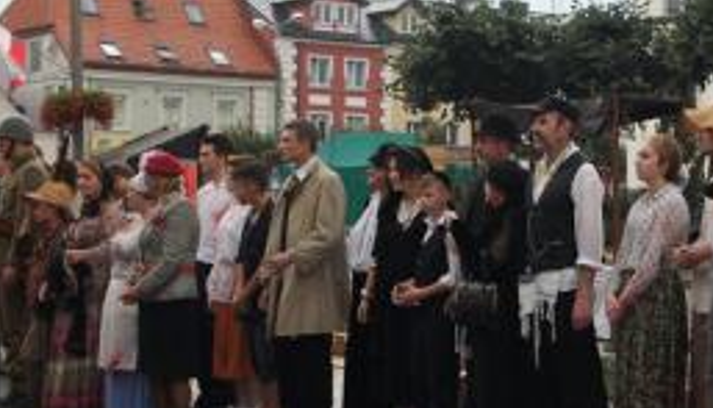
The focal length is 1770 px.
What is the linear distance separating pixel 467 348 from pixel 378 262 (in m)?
1.05

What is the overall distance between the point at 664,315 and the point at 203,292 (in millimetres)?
3644

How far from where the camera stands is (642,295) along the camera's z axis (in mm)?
9221

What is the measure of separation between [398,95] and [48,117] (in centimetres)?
3517

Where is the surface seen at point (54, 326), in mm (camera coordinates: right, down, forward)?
(-1995, 804, 11917)

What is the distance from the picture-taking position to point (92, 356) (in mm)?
11709

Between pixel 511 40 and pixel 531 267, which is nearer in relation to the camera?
pixel 531 267

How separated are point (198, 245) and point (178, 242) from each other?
1.70ft

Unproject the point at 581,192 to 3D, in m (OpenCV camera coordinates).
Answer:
(1.19, -0.06, 9.31)

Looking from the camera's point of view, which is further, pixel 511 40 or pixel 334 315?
pixel 511 40

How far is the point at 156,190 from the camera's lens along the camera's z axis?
1120cm

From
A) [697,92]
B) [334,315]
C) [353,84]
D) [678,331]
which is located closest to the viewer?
[678,331]

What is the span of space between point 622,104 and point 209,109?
58892mm

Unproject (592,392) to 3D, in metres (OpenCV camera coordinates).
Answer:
(1.27, 1.01, 9.48)

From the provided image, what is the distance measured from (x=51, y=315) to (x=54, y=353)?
0.84ft

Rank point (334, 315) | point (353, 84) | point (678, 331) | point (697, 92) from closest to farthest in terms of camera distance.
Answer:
point (678, 331) < point (334, 315) < point (697, 92) < point (353, 84)

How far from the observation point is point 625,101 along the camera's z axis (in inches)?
695

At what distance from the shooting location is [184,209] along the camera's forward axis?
36.4ft

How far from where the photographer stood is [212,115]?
76.1 meters

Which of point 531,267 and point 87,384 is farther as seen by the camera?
point 87,384

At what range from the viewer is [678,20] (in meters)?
47.3

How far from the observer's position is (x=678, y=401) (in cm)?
927

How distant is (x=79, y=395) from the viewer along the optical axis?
11758 mm
